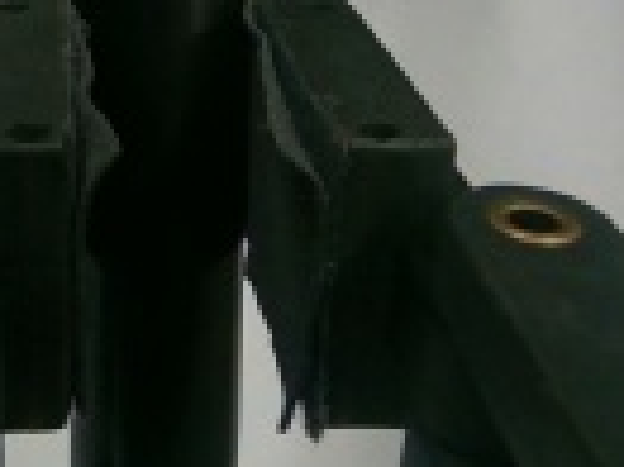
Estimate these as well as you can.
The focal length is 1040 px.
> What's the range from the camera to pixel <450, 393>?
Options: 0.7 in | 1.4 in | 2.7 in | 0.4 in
2.7 in
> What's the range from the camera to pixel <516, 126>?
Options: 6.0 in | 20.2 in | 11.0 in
11.0 in
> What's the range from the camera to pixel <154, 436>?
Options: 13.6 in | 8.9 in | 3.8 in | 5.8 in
3.8 in
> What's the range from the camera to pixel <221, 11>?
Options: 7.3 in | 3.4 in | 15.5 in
3.4 in
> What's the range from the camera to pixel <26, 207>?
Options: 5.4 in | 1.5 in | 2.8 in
2.8 in
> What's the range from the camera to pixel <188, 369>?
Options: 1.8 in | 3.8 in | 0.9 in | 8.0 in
3.8 in
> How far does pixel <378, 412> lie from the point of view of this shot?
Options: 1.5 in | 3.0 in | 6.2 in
3.0 in
